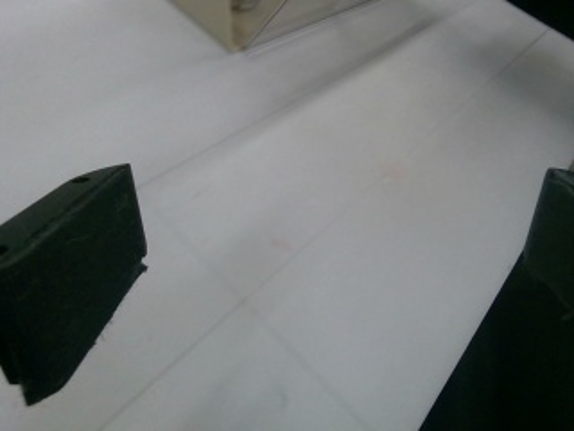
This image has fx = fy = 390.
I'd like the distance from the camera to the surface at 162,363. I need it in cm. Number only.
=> 18
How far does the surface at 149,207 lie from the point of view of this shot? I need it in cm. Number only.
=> 23
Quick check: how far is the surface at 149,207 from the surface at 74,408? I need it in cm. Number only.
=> 11
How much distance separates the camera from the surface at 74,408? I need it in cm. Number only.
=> 17
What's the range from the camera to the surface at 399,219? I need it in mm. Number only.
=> 262
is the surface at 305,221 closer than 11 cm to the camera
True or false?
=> false
